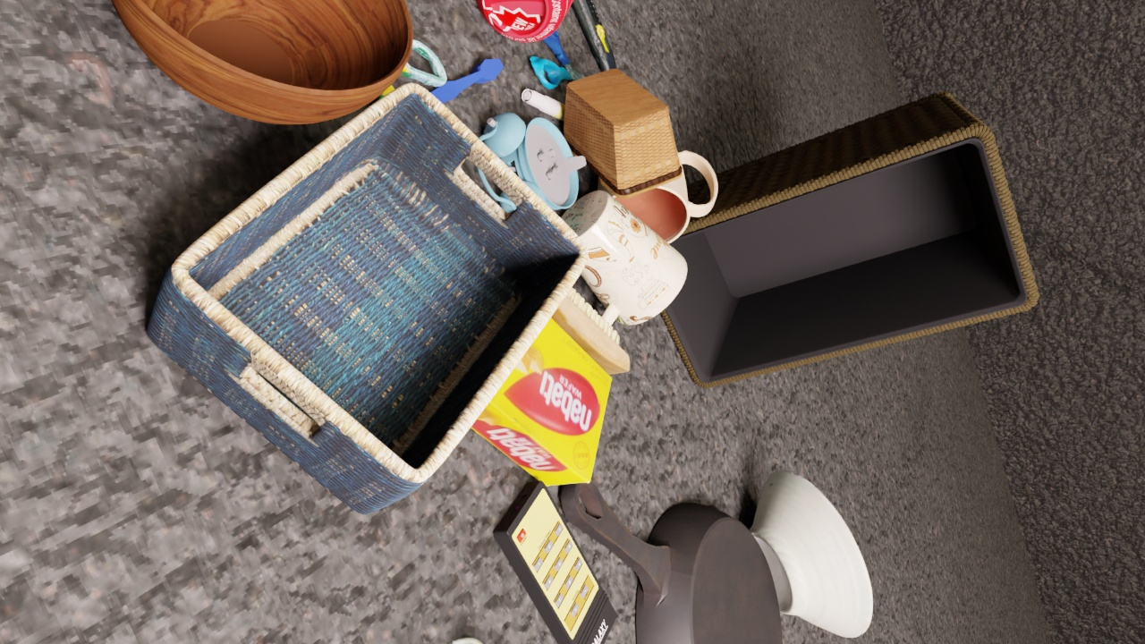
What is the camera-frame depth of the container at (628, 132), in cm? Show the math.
Edge pixels: (602, 71), (636, 191)
Actual span across the view ≈ 10.4 cm
Span in pixels = √((636 - 602)² + (191 - 71)²) = 125 px
Focal length ≈ 820 px
Distance = focal length × actual span / span in pixels = 820 × 10.4 / 125 = 68.2 cm
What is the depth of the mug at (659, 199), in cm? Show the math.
Edge pixels: (601, 178), (677, 239)
Actual span across the view ≈ 9.0 cm
Span in pixels = √((677 - 601)² + (239 - 178)²) = 97 px
Distance = focal length × actual span / span in pixels = 820 × 9.0 / 97 = 76.1 cm
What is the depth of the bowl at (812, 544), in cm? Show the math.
Edge pixels: (779, 471), (842, 637)
Actual span across the view ≈ 18.1 cm
Span in pixels = √((842 - 779)² + (637 - 471)²) = 178 px
Distance = focal length × actual span / span in pixels = 820 × 18.1 / 178 = 83.4 cm
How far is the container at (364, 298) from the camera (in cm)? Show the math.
Edge pixels: (487, 148), (250, 426)
Actual span across the view ≈ 19.1 cm
Span in pixels = √((487 - 250)² + (426 - 148)²) = 365 px
Distance = focal length × actual span / span in pixels = 820 × 19.1 / 365 = 42.9 cm
